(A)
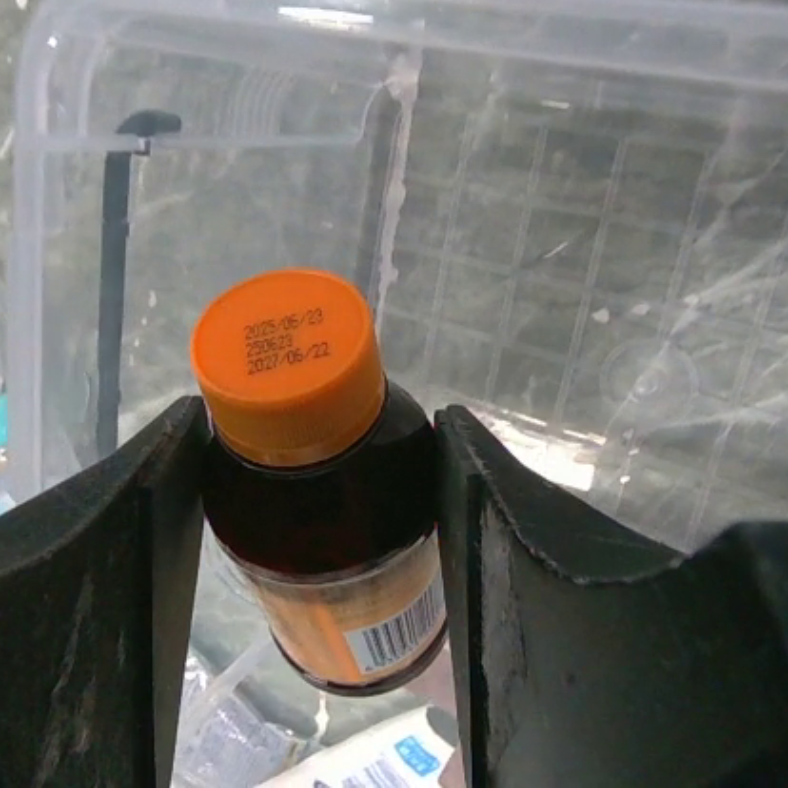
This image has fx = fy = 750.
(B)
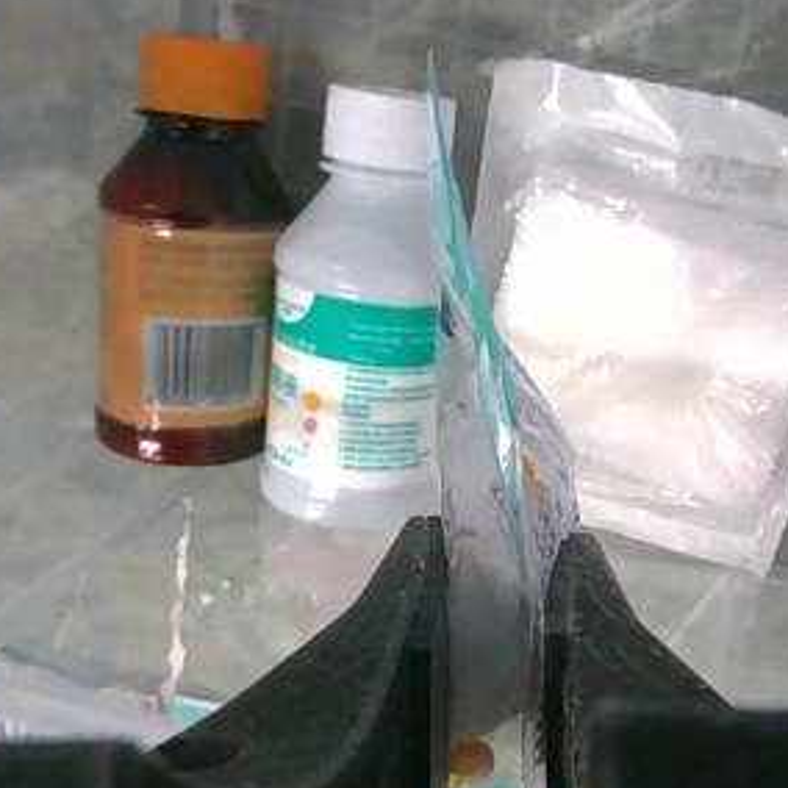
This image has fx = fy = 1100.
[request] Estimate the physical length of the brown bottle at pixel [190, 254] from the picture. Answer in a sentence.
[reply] Tip to tip, the brown bottle at pixel [190, 254] measures about 9.8 cm.
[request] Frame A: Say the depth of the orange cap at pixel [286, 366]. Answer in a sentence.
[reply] By my estimate, the orange cap at pixel [286, 366] is 10.9 cm from the camera.
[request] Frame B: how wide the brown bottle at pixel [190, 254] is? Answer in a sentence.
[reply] The width across the brown bottle at pixel [190, 254] works out to 3.8 cm.
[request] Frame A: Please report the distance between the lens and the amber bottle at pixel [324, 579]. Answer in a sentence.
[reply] Seen from the camera, the amber bottle at pixel [324, 579] lies at a depth of 12.4 cm.
